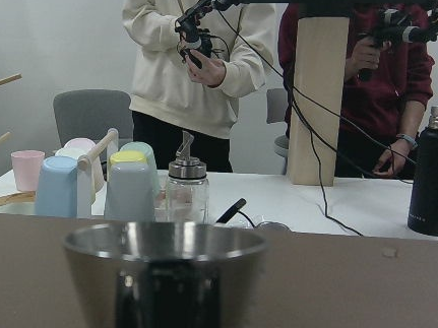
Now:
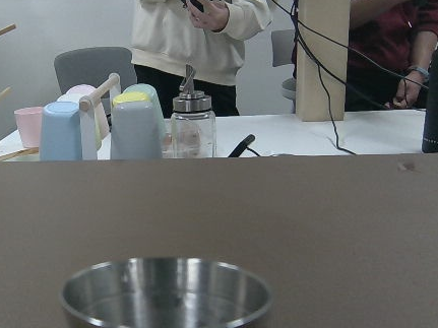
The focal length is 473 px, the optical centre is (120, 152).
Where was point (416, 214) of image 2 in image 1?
[397, 307]
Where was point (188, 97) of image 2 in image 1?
[184, 164]
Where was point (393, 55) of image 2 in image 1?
[383, 122]
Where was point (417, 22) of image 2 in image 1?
[406, 92]
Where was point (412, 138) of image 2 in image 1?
[397, 211]
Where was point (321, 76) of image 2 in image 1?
[313, 142]
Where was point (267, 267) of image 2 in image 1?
out of view
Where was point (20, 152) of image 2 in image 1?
[14, 196]
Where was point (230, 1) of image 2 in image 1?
[227, 59]
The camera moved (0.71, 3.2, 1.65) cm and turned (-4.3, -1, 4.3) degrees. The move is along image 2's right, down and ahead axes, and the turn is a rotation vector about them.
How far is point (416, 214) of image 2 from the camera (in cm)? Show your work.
In image 1: (397, 307)
Lens distortion: small
Corrected for the turn = (397, 307) rotated by (4.3, 1, -4.3) degrees = (412, 249)
Shift in y = 249 − 214 = 35 px
Pixels from centre = 249 − 152 = 97 px
Depth = (focal length × move down − pixels from centre × move ahead) ÷ shift = (473 × 3.2 − 97 × 1.65) ÷ 35 = (1513.6 − 160.05) ÷ 35 = 1353.55 ÷ 35 = 38.7 cm
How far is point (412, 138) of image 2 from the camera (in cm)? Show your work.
In image 1: (397, 211)
Lens distortion: small
Corrected for the turn = (397, 211) rotated by (4.3, 1, -4.3) degrees = (409, 154)
Shift in y = 154 − 138 = 16 px
Pixels from centre = 154 − 152 = 2 px
Depth = (focal length × move down − pixels from centre × move ahead) ÷ shift = (473 × 3.2 − 2 × 1.65) ÷ 16 = (1513.6 − 3.3) ÷ 16 = 1510.3 ÷ 16 = 94.4 cm
